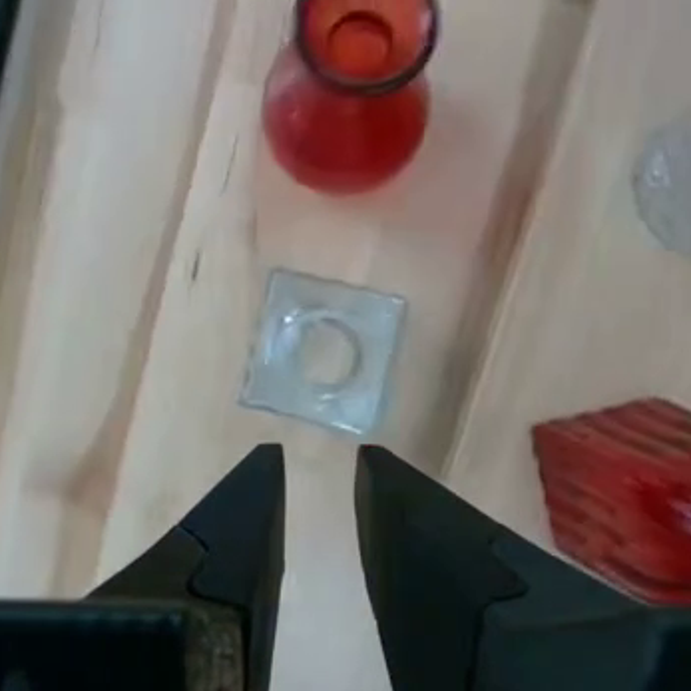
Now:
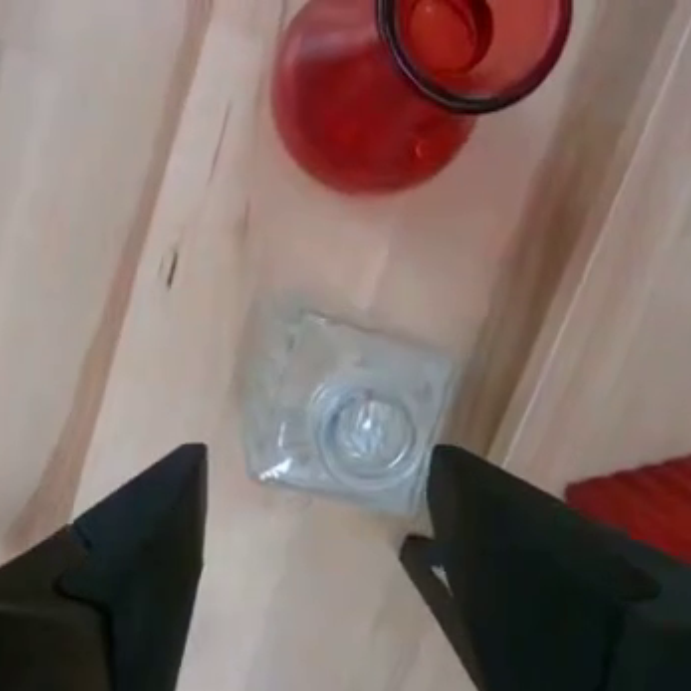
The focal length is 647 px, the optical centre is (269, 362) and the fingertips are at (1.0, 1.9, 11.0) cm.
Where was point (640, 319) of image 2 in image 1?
[585, 275]
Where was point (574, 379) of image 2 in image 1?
[529, 331]
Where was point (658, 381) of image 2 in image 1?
[610, 330]
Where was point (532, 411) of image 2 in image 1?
[493, 361]
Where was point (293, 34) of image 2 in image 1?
[274, 73]
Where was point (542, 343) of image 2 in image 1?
[500, 303]
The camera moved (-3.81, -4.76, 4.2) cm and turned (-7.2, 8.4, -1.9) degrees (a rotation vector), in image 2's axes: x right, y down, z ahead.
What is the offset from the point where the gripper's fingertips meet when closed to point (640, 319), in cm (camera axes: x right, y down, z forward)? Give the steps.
In image 1: (585, 275)
Lens distortion: small
Without the rotation = (585, 275) rotated by (7.2, -8.4, 1.9) degrees = (484, 207)
Shift in x = 484 - 640 = -156 px
Pixels from centre = 484 - 269 = 215 px
Depth = (focal length · move right - pixels from centre · move ahead) / shift = (647 · (-3.81) - 215 · 4.2) / (-156) = (-2465.07 - 903) / (-156) = -3368.07 / (-156) = 21.6 cm
Right of the camera = (x - centre x) · depth / focal length = (640 - 269) · 21.6 / 647 = 12.4 cm
Down from the camera = (y - centre y) · depth / focal length = (319 - 362) · 21.6 / 647 = -1.4 cm
From the fingertips = (right, down, depth) - fingertips = (12.4, -1.4, 21.6) - (1.0, 1.9, 11.0) = (11.4, -3.3, 10.6) cm
Between the fingers? no
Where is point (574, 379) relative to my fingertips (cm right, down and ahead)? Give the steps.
In image 1: (529, 331)
Lens distortion: small
Without the rotation = (529, 331) rotated by (7.2, -8.4, 1.9) degrees = (429, 259)
Shift in x = 429 - 574 = -145 px
Pixels from centre = 429 - 269 = 160 px
Depth = (focal length · move right - pixels from centre · move ahead) / shift = (647 · (-3.81) - 160 · 4.2) / (-145) = (-2465.07 - 672) / (-145) = -3137.07 / (-145) = 21.6 cm
Right of the camera = (x - centre x) · depth / focal length = (574 - 269) · 21.6 / 647 = 10.2 cm
Down from the camera = (y - centre y) · depth / focal length = (379 - 362) · 21.6 / 647 = 0.6 cm
From the fingertips = (right, down, depth) - fingertips = (10.2, 0.6, 21.6) - (1.0, 1.9, 11.0) = (9.2, -1.3, 10.6) cm
Between the fingers? no
